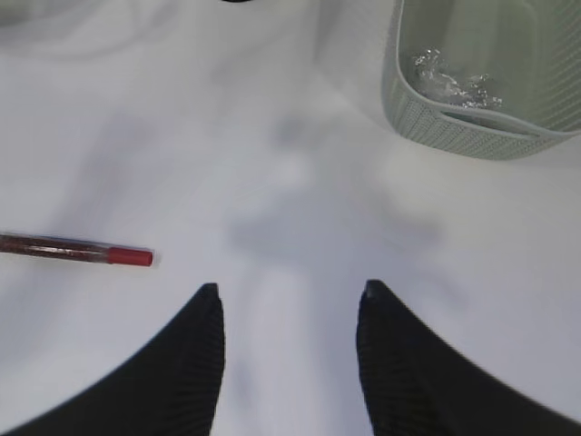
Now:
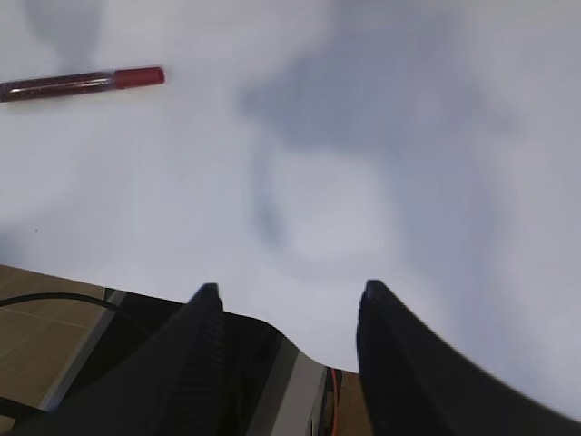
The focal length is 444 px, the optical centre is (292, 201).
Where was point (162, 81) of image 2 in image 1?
[149, 264]
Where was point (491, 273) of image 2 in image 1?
out of view
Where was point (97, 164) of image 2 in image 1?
[60, 329]
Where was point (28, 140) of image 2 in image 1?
[1, 291]
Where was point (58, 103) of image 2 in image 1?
[44, 263]
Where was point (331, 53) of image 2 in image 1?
[304, 271]
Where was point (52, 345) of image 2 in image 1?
out of view
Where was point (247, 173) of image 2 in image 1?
hidden
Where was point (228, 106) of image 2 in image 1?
hidden
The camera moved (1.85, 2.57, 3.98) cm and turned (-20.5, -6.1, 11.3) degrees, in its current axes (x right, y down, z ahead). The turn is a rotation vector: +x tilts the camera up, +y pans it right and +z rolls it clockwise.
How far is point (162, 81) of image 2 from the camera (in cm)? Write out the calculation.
Match in image 1: (149, 264)
Lens distortion: small
Corrected for the turn = (149, 264) rotated by (20.5, 6.1, -11.3) degrees = (198, 126)
Disparity in y = 126 - 81 = 45 px
Pixels from centre = 126 - 201 = -75 px
Depth = (focal length · move down - pixels from centre · move ahead) / disparity = (444 · 2.57 - (-75) · 3.98) / 45 = (1141.08 - (-298.5)) / 45 = 1439.58 / 45 = 32.0 cm
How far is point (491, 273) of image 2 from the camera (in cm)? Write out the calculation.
Match in image 1: out of view, so can't triangulate
Depth ≈ 31.3 cm
